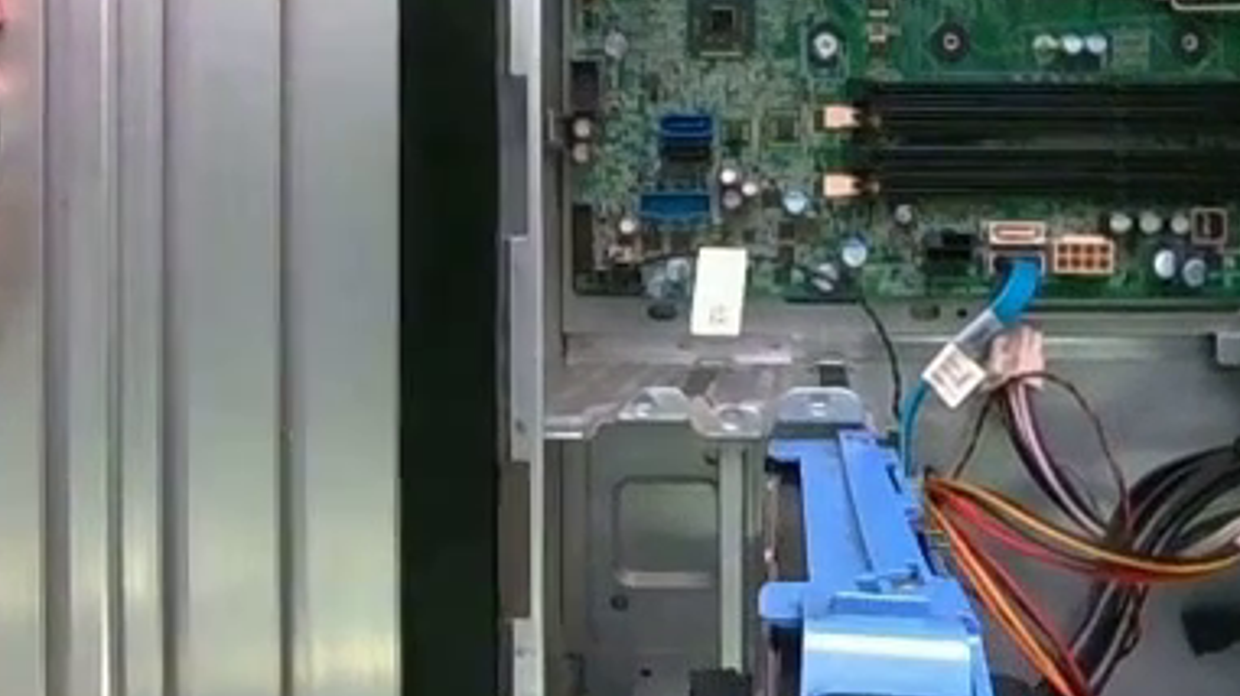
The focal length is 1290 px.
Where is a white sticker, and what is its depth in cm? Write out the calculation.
Location: (717, 268)
Edge pixels: (719, 248), (719, 336)
Apparent size = 336 - 248 = 88 px
Physical size ≈ 2.4 cm
Distance = focal length · physical size / apparent size = 1290 · 2.4 / 88 = 35.2 cm
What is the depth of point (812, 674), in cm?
12.9
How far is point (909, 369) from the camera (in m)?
0.41
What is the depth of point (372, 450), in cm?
42.0
